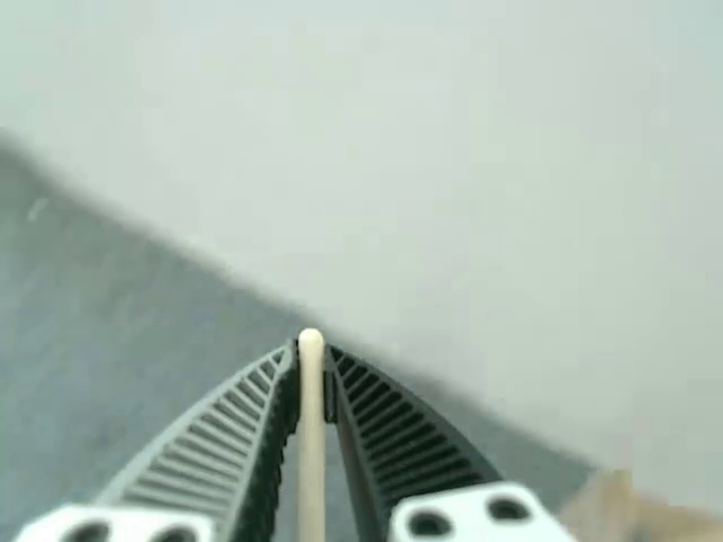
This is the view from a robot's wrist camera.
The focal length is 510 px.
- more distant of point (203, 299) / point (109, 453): Point (203, 299)
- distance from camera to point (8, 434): 11.3 inches
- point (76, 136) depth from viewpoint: 18.3 inches
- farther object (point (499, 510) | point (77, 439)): Point (77, 439)
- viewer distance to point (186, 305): 15.5 inches
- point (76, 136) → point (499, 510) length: 19.9 inches
